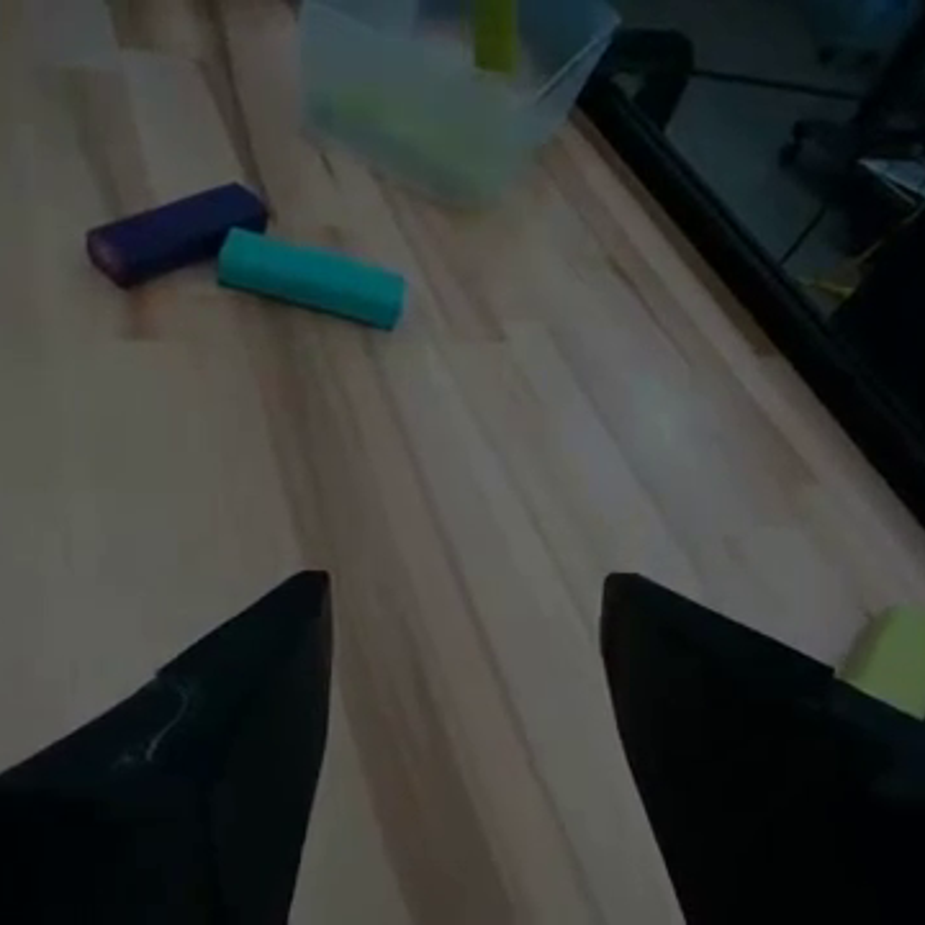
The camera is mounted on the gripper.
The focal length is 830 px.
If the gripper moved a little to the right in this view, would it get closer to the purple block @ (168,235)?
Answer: no
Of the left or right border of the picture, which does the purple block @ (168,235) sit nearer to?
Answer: left
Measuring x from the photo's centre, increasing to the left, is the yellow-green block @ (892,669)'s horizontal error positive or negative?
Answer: negative
